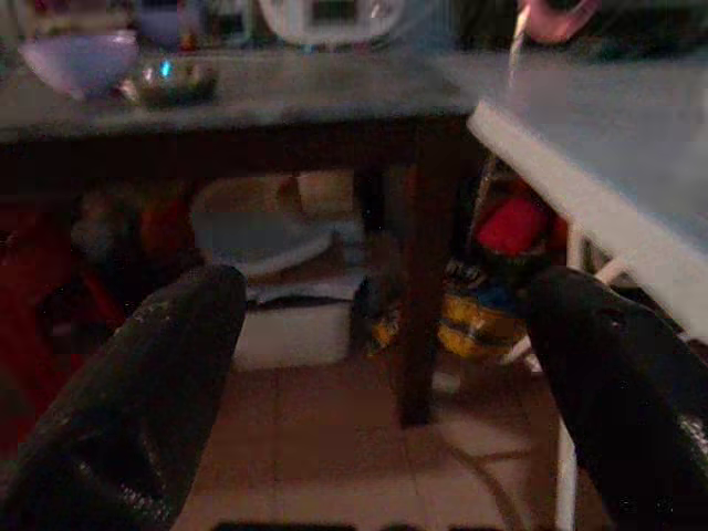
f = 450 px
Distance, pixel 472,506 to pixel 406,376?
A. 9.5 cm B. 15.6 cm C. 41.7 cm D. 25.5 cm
D
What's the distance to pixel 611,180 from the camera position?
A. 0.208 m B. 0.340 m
B
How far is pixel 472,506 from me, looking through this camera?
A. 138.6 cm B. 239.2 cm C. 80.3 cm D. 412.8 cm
C
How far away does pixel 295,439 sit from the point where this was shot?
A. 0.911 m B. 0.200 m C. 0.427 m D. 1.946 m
A
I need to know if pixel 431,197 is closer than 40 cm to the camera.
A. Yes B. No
B
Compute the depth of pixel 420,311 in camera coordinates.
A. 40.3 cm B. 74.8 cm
B
